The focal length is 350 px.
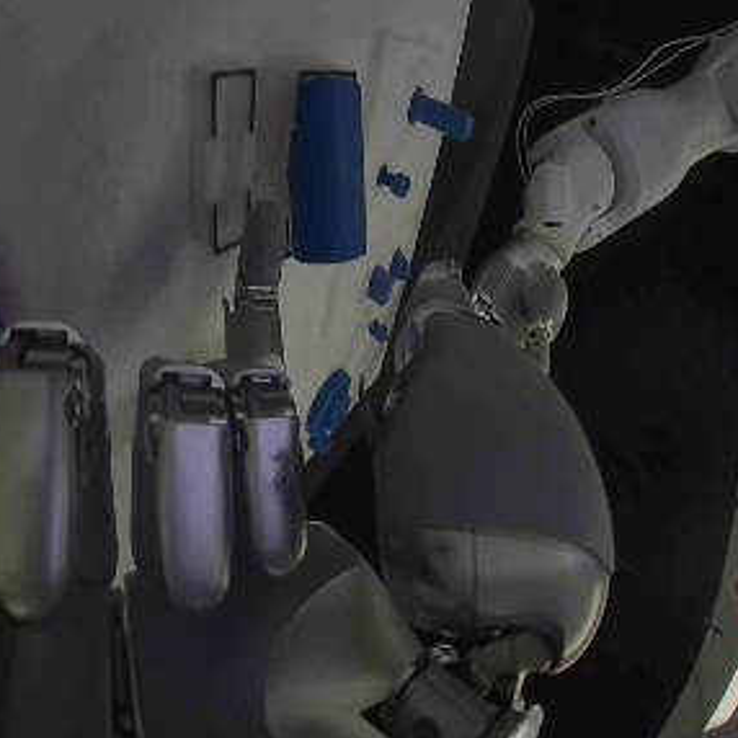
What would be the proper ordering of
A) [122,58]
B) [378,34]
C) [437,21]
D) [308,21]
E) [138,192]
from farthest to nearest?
[437,21] > [378,34] > [308,21] > [138,192] > [122,58]

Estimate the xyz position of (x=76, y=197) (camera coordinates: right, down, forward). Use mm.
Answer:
(-87, -41, 74)

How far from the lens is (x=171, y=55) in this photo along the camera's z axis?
0.258 ft

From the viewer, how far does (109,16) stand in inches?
2.21

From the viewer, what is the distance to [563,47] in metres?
0.809

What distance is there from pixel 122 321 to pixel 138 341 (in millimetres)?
13

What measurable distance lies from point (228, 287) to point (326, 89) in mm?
87

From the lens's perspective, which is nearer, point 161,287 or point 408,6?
point 161,287

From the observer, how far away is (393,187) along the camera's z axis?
0.215 meters

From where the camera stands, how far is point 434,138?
0.282 metres

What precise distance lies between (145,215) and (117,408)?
70 mm

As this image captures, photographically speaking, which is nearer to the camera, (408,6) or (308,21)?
(308,21)

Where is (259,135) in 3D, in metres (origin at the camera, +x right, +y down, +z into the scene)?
(-0.039, -0.069, 0.112)

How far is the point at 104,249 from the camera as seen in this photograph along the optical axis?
0.298ft

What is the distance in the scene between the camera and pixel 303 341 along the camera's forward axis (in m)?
0.246

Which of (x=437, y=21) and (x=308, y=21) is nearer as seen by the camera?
(x=308, y=21)

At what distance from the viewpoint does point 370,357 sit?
1.333ft

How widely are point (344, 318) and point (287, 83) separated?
7.38 inches

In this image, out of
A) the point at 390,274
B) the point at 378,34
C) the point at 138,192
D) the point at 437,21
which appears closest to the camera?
the point at 138,192

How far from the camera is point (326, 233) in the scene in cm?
13.3

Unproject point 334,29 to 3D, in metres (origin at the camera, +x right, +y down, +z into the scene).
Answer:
(-0.011, -0.126, 0.131)

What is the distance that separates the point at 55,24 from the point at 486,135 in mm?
514

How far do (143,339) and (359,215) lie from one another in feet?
0.329
